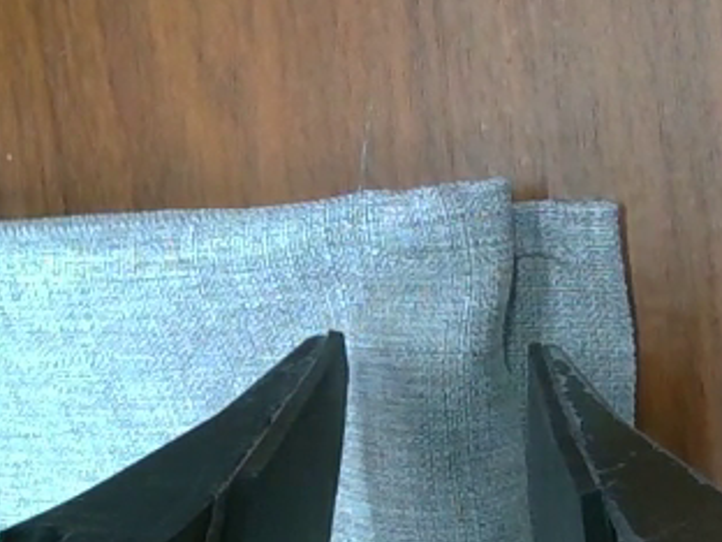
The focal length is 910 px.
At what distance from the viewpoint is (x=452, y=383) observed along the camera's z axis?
15.5 cm

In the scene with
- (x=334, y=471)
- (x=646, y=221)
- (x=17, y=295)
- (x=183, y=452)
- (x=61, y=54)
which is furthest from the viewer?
(x=61, y=54)

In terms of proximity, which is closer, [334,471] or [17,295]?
[334,471]

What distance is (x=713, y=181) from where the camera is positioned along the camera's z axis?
0.498 feet

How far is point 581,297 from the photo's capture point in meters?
0.16

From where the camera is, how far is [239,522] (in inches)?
3.31

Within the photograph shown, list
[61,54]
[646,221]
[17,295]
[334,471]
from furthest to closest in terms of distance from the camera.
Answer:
[61,54] > [17,295] > [646,221] > [334,471]

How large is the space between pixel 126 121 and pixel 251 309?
61 millimetres

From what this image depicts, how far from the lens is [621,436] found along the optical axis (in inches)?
3.97

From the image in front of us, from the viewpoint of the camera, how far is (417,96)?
0.17m

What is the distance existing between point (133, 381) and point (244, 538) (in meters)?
0.10

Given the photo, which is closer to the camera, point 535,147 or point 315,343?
point 315,343

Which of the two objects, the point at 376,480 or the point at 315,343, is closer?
the point at 315,343

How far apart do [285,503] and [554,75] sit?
97 millimetres

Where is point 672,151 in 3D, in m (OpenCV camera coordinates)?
(0.055, -0.021, 0.155)

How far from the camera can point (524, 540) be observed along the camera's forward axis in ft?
0.51

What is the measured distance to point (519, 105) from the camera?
6.53 inches

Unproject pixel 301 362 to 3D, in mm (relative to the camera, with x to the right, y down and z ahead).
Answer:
(-8, 13, 134)

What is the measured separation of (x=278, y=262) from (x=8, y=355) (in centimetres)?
6.5

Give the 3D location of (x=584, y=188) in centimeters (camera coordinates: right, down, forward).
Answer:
(4.1, -1.5, 16.1)

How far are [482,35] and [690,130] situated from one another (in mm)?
43

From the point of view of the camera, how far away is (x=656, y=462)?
0.304 ft

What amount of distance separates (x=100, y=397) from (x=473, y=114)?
0.301 feet
